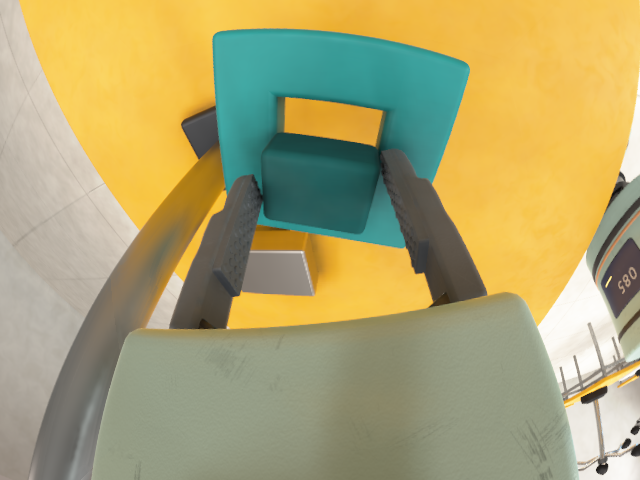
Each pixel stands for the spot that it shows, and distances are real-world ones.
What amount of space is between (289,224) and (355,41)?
0.370ft

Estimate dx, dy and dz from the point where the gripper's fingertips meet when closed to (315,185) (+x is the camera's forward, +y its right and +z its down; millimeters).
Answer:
(-16, -1, 12)

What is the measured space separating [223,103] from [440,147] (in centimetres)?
11.0

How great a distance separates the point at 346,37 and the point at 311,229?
0.369ft

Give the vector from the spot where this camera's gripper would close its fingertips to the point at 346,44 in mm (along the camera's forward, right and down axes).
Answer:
(-39, 12, -46)

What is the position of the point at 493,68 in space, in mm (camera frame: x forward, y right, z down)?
(175, 159, -157)

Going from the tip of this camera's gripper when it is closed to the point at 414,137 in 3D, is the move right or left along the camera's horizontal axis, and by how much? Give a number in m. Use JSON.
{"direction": "right", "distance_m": 0.046}

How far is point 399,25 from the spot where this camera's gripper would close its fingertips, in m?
0.164

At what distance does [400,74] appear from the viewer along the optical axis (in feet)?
0.317

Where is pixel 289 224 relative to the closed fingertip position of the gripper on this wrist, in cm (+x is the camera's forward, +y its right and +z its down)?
(3.9, -1.9, 2.6)

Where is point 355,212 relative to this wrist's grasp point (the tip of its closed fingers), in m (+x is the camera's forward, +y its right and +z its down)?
(-0.009, 0.017, 0.023)

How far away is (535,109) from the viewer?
18.8 cm

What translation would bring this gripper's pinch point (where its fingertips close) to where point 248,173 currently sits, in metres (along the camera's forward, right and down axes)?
(0.016, -0.040, -0.002)

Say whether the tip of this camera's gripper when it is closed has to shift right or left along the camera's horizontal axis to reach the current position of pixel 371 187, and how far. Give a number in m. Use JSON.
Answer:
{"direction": "right", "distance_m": 0.023}

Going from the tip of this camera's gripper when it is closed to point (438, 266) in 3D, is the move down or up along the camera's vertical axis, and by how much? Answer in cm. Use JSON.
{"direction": "down", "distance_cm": 4.3}

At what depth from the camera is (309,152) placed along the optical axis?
0.108 m

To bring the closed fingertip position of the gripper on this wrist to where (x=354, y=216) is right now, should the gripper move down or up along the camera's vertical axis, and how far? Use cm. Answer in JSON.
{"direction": "down", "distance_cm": 2.5}

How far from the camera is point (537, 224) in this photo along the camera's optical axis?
28.6 centimetres

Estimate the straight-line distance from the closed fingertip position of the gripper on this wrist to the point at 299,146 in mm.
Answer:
21

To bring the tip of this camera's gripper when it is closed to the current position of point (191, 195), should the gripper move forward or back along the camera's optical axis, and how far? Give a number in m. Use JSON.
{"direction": "forward", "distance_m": 0.050}
